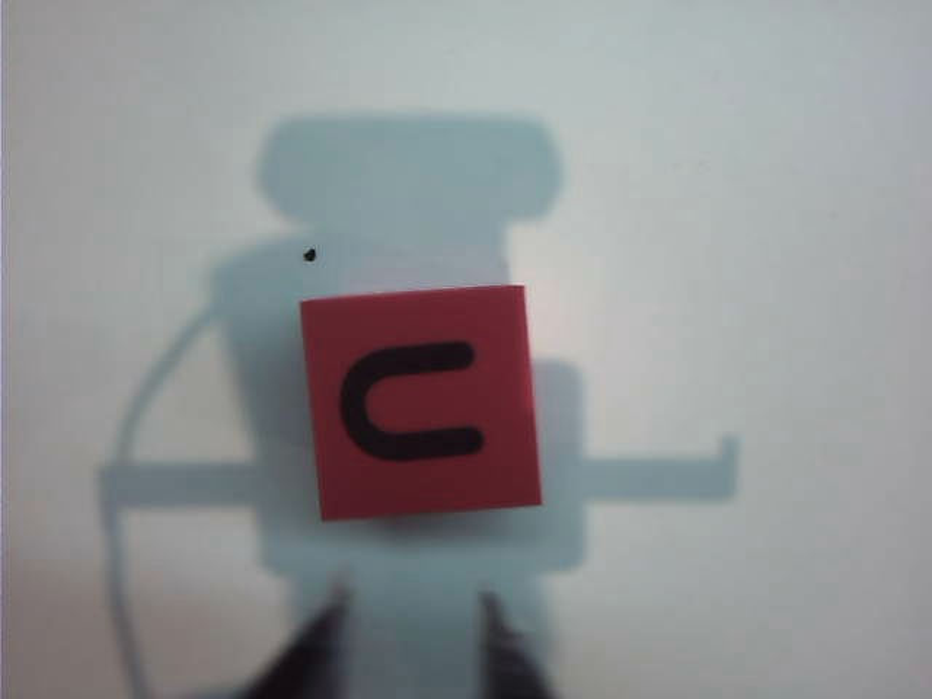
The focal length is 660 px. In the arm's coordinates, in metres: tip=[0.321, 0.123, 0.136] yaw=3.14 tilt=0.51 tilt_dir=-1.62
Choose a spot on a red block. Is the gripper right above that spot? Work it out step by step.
Red block: at (418, 374)
Going straight down, the gripper lands at: (432, 501)
Gap right in the image ≈ -0.003 m
Gap up in the image ≈ 0.029 m
Image right, in the arm's axes = (cos(yaw), sin(yaw)) = (cos(3.14), sin(3.14)) = (-1.000, 0.002)
Image up, in the arm's axes = (-sin(yaw), cos(yaw)) = (-0.002, -1.000)
Move = gap right × image right + gap up × image up = -0.003 × (-1.000, 0.002) + 0.029 × (-0.002, -1.000) = (0.003, -0.029) m
New position = tip + move = (0.321, 0.123) + (0.003, -0.029) = (0.324, 0.094) m
Length of the move = √(0.003² + (-0.029)²) = 0.029 m
Lined up (within 0.02 m)? 0.029 ≥ 0.02, so no
